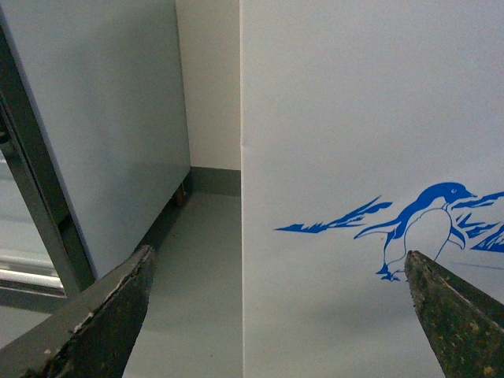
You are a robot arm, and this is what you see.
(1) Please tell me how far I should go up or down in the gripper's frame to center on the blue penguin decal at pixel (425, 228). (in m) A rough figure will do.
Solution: 0.11 meters down
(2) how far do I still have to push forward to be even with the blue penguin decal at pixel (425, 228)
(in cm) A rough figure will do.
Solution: about 16 centimeters
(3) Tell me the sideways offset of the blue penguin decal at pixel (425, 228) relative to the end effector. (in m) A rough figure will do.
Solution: 0.16 meters to the right
